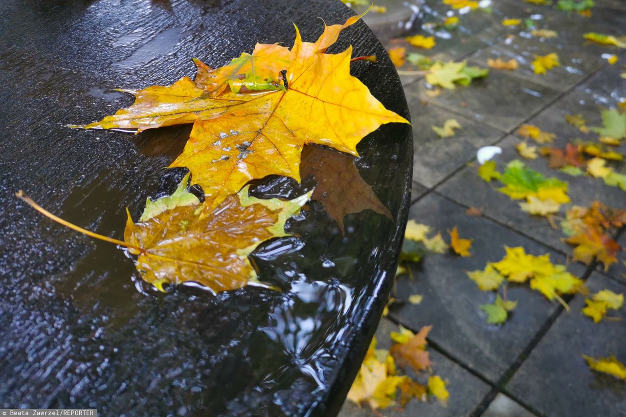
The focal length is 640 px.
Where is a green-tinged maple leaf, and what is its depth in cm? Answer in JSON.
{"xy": [205, 238], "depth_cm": 33.8}
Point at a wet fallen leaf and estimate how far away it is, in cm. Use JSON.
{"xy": [262, 114], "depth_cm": 39.7}
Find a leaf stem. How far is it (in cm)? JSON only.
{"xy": [70, 225], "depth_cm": 34.3}
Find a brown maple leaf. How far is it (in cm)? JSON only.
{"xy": [339, 183], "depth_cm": 36.7}
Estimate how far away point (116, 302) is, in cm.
31.1
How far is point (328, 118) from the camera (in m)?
0.392
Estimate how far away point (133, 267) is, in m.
0.326
